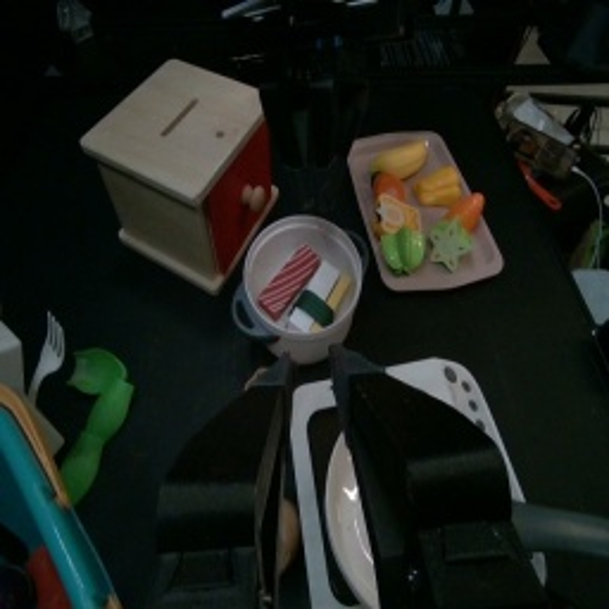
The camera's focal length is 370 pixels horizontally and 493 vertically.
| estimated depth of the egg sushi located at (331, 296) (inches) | 15 |
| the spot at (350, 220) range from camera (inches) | 19 |
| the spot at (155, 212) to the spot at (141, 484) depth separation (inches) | 3 |
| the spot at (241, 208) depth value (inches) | 17 |
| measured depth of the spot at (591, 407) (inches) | 15 |
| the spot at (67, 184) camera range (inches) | 20 |
